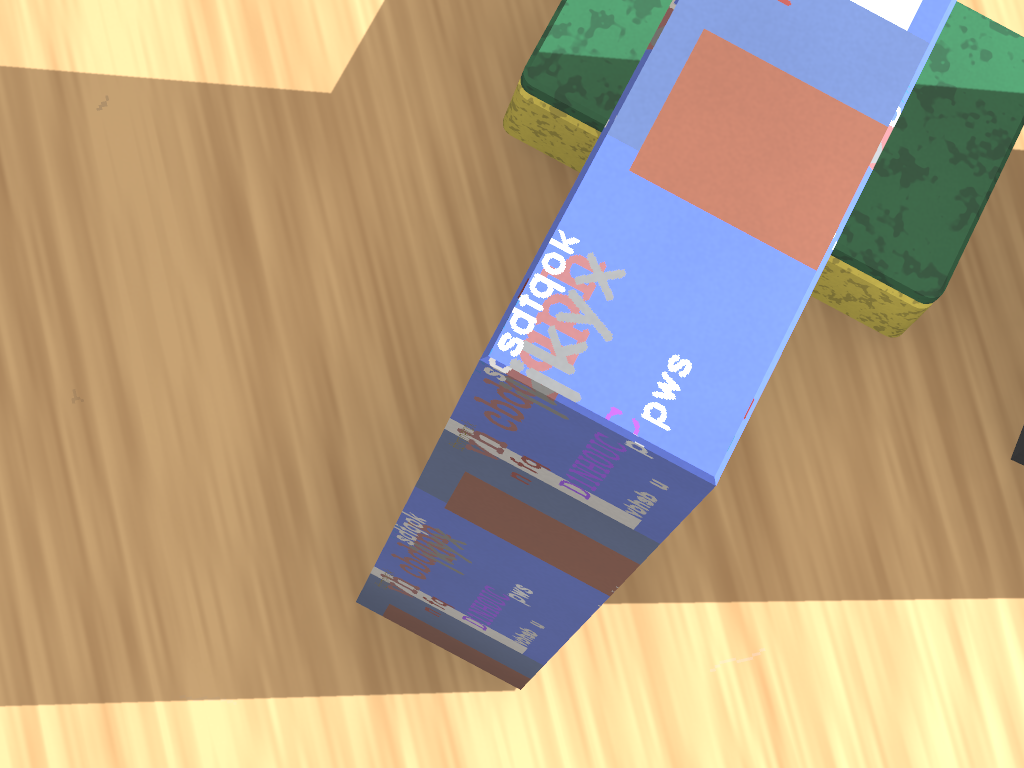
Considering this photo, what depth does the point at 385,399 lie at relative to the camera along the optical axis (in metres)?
0.544

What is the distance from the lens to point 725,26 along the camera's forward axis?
389 millimetres

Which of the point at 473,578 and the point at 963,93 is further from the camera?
the point at 963,93

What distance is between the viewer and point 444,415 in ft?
1.789

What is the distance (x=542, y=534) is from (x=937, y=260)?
14.2 centimetres

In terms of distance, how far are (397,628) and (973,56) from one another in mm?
163

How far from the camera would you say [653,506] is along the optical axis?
39.2 centimetres

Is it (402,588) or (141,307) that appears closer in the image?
(402,588)

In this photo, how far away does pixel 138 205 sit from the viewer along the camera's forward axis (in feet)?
1.796

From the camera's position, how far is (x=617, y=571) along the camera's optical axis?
42.9 cm

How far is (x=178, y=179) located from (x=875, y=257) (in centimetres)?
14.0

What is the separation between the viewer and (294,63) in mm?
561

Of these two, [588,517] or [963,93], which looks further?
[963,93]

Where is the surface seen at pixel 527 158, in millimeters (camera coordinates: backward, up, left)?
(-563, 46, -3)

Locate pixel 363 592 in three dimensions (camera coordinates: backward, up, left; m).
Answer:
(-0.521, -0.040, 0.028)

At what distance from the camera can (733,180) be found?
1.256 feet

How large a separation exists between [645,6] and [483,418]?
0.173 m
